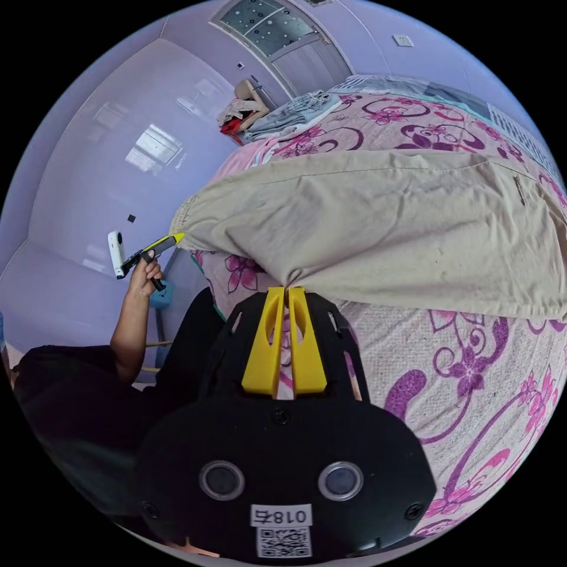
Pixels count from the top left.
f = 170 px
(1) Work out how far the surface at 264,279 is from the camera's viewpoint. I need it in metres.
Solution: 0.315 m
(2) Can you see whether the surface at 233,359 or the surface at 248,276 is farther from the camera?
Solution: the surface at 248,276
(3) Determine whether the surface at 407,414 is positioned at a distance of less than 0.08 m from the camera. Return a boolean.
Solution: false
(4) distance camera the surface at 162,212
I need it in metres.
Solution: 1.723 m
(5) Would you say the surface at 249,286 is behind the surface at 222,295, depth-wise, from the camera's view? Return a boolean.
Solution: false
